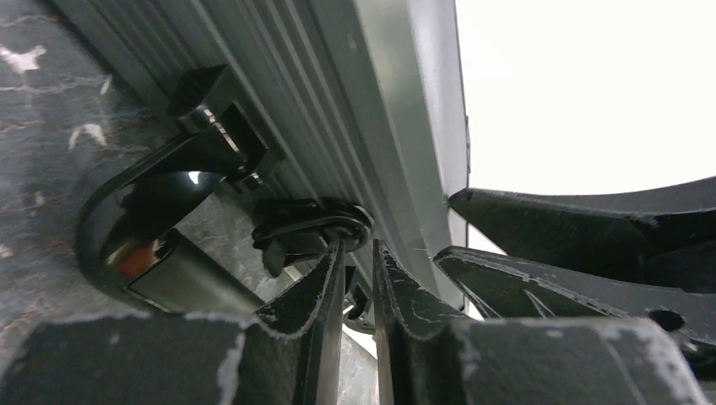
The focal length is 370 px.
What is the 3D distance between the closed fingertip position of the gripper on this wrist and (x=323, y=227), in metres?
0.017

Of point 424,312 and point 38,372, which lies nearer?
point 38,372

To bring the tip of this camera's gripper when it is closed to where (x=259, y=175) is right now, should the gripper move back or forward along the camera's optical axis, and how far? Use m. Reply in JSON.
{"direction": "back", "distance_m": 0.031}

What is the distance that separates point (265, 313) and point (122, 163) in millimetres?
87

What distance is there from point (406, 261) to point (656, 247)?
113 mm

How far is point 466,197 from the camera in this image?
0.180 metres

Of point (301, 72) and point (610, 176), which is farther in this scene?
point (610, 176)

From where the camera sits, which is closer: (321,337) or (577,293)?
(321,337)

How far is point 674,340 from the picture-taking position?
4.72 inches

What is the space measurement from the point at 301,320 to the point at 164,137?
107mm

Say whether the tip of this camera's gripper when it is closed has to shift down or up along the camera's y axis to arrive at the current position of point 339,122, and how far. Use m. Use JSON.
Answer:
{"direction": "up", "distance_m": 0.044}

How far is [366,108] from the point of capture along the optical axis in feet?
0.348

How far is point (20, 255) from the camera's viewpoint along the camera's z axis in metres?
0.097

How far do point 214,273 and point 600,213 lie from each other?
0.539 feet

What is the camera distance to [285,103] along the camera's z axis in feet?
0.359

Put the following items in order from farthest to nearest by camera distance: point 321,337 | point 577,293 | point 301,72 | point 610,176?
point 610,176 > point 577,293 > point 301,72 > point 321,337

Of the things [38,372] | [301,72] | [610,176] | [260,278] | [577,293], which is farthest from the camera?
[610,176]

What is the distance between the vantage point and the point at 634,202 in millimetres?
164

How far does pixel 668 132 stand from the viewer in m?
0.558

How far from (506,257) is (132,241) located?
0.134m

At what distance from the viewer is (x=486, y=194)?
0.582 ft

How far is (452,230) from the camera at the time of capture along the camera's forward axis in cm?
18.1

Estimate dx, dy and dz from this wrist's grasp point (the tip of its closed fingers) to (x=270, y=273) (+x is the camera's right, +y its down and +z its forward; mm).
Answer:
(-38, 12, 9)

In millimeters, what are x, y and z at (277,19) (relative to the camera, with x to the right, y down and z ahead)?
(-21, -45, 88)

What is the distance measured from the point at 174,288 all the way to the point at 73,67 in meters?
0.075

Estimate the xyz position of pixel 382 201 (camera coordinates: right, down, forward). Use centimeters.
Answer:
(0.7, -0.1, 14.2)

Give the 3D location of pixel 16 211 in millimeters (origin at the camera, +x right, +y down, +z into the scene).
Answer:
(-92, 2, 96)
